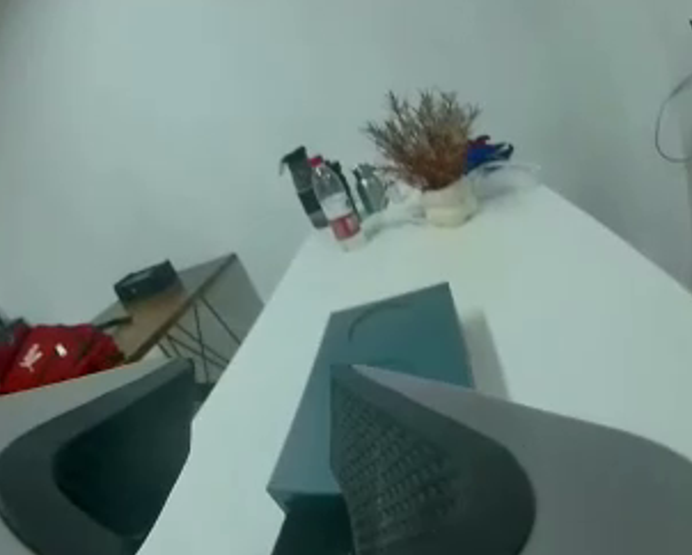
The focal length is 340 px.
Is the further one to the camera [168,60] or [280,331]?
[168,60]

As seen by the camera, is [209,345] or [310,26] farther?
[209,345]

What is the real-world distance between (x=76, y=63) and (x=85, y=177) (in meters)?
0.622

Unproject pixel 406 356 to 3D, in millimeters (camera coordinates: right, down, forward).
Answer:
(61, 79, 363)

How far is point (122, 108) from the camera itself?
1.263m

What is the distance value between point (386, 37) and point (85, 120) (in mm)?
1501

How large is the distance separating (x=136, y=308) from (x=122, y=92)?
39.60 inches

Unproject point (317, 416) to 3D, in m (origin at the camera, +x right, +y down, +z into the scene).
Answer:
(-0.023, 0.130, 0.329)

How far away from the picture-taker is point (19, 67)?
1180mm

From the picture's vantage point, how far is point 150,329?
100.4cm

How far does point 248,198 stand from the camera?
1.397 metres

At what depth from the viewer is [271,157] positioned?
1.308 m

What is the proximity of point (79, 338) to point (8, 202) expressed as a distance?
1723 millimetres

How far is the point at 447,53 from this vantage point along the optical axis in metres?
1.070

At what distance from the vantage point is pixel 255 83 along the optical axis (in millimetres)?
1176

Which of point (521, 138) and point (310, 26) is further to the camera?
point (521, 138)

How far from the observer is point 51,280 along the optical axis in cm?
184.1

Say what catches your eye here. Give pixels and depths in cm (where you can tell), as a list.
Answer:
- bare white table [610, 315]
- dark green box [418, 333]: 38.9 cm
